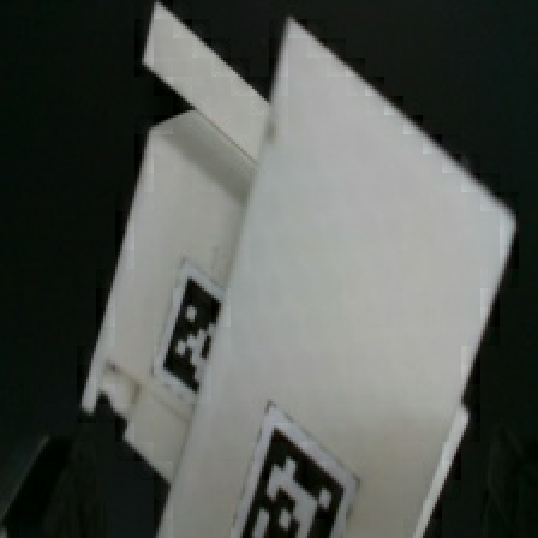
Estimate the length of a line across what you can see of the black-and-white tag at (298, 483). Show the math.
Actual size ≈ 2.7 cm
Endpoints: (250, 469), (354, 499)
Size in pixels = √((354 - 250)² + (499 - 469)²) = 108 px
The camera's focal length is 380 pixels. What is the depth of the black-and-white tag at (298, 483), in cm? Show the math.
Distance from the camera = focal length × actual size / size in pixels = 380 × 2.7 / 108 = 9.5 cm
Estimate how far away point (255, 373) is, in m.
0.091
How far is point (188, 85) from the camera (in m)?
0.216
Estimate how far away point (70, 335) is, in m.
0.259
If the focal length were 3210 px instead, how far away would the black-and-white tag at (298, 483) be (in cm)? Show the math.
Distance from the camera = focal length × actual size / size in pixels = 3210 × 2.7 / 108 = 80.2 cm
